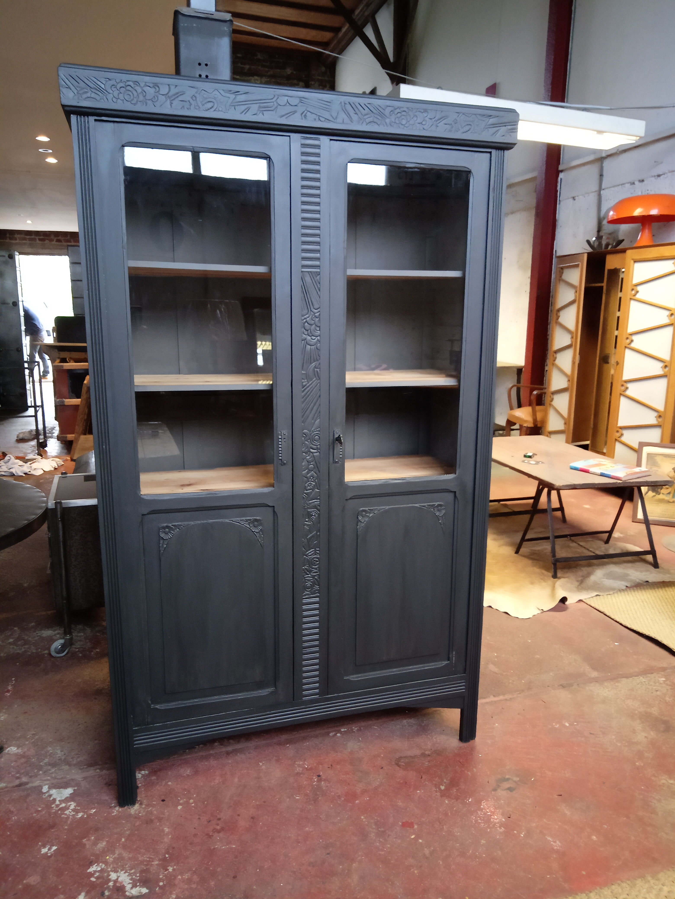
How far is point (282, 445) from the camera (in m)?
1.77
